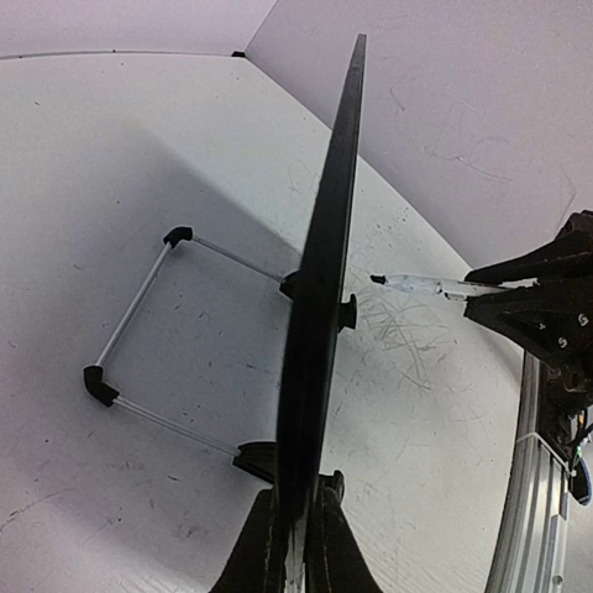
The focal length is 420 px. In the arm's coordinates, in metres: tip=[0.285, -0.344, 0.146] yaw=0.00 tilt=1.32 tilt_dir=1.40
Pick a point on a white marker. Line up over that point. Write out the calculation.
White marker: pixel (413, 284)
Spot straight below the gripper: (149, 562)
Offset right in the image ≈ 0.065 m
Offset up in the image ≈ 0.115 m
Image right, in the arm's axes = (cos(yaw), sin(yaw)) = (cos(0.00), sin(0.00)) = (1.000, 0.000)
Image up, in the arm's axes = (-sin(yaw), cos(yaw)) = (0.000, 1.000)
Move = offset right × image right + offset up × image up = 0.065 × (1.000, 0.000) + 0.115 × (0.000, 1.000) = (0.065, 0.115) m
Target = tip + move = (0.285, -0.344) + (0.065, 0.115) = (0.350, -0.229) m
Distance to move = √(0.065² + 0.115²) = 0.132 m
Lined up to begin with (within 0.02 m)? 0.132 ≥ 0.02, so no
